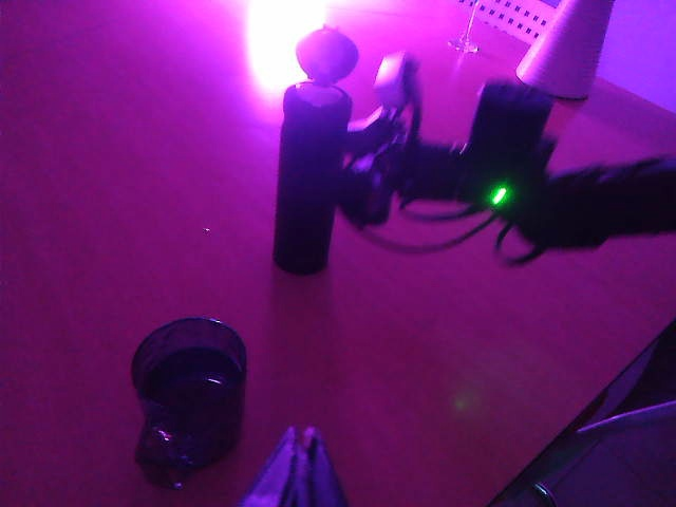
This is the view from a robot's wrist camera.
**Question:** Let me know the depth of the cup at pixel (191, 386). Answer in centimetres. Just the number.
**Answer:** 40.4

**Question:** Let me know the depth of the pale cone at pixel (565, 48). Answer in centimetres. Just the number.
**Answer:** 99.4

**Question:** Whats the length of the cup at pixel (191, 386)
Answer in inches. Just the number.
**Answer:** 4.7

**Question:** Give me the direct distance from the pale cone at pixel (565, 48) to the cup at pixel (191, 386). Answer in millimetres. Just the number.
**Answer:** 986

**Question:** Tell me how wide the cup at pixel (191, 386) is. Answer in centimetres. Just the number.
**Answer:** 7.2

